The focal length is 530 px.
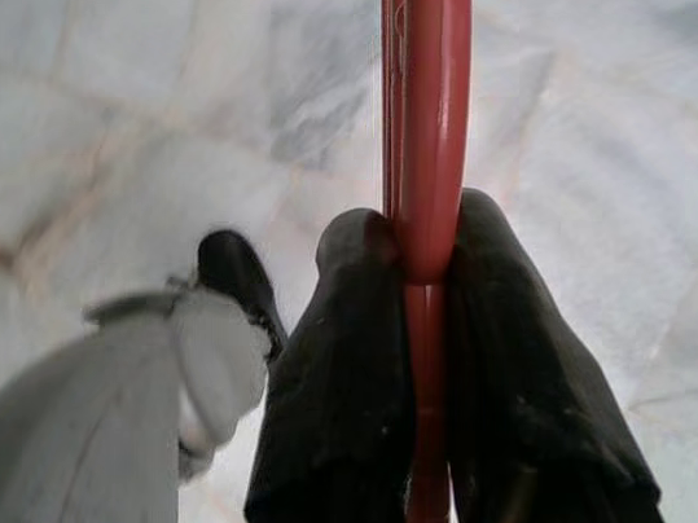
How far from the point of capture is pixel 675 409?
662 mm

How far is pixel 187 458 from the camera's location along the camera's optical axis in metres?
0.29

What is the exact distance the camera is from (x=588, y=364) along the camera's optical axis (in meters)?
0.06

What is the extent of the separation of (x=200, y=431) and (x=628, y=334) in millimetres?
572

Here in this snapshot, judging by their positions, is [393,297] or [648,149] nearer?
[393,297]

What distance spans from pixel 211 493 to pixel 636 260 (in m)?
0.59

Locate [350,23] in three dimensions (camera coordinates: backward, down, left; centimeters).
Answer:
(-59.7, -27.7, -0.1)

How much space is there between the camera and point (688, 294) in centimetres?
65.0

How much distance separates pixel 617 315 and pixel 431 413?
2.145ft

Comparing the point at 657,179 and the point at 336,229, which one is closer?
the point at 336,229

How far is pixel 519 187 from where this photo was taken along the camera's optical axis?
626mm

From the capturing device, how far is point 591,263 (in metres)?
0.63

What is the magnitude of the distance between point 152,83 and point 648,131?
0.59 m

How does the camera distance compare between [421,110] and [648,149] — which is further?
[648,149]

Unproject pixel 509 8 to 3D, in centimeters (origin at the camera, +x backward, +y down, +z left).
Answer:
(-59.8, -29.7, -18.8)

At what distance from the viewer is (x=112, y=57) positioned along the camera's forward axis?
0.60 metres

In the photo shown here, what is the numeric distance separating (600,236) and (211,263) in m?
0.46

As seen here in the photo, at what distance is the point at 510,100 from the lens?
612 millimetres

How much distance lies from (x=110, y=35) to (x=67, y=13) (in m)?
0.06

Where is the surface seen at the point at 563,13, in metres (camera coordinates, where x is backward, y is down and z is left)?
(-0.600, -0.292, -0.253)

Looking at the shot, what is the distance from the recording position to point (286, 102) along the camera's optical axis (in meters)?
0.61
